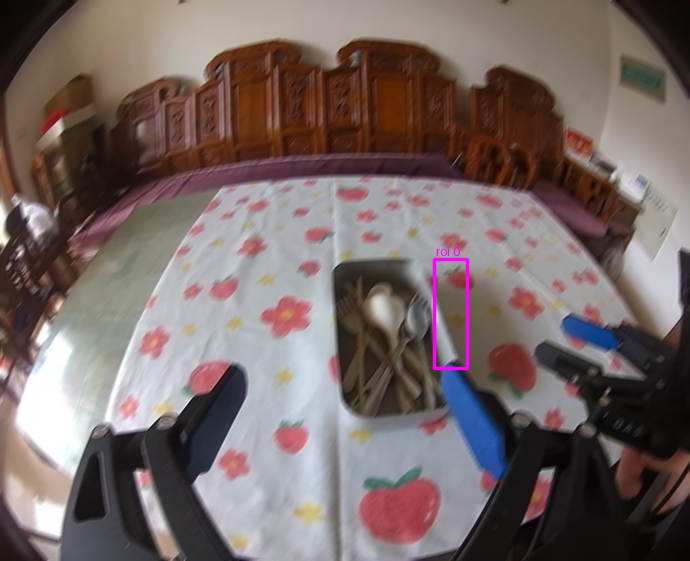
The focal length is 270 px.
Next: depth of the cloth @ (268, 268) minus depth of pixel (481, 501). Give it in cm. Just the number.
24.5
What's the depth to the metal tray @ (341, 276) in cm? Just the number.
35.6
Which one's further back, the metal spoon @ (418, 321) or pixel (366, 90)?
pixel (366, 90)
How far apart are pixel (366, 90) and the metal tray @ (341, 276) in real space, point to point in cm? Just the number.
118.1
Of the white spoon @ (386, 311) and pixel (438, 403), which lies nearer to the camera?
pixel (438, 403)
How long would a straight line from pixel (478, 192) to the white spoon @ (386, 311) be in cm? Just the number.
57.8
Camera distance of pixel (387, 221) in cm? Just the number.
52.6
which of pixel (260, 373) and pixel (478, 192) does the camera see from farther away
pixel (478, 192)
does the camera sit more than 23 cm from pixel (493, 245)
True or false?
true
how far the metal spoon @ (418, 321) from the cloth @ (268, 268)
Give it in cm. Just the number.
25.5
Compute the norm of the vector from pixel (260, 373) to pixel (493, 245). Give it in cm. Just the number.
48.3
